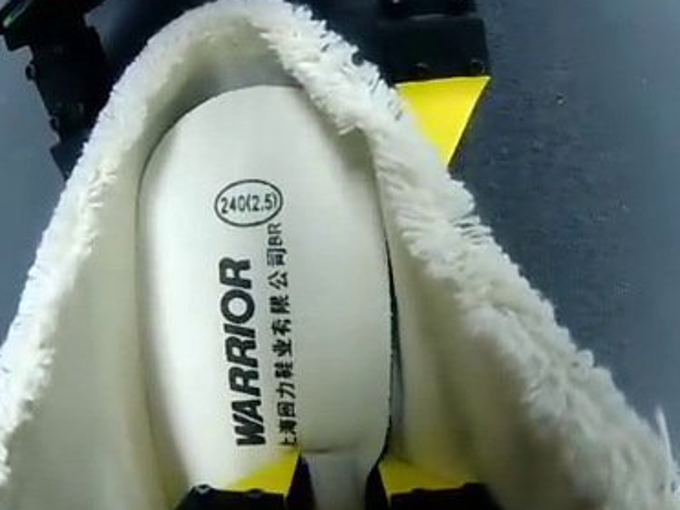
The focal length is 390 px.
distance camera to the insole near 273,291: 8.6 cm.
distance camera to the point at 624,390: 10.2 cm.
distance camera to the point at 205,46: 7.7 cm.
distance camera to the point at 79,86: 8.5 cm.
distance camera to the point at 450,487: 6.7 cm.
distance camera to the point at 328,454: 8.5 cm.
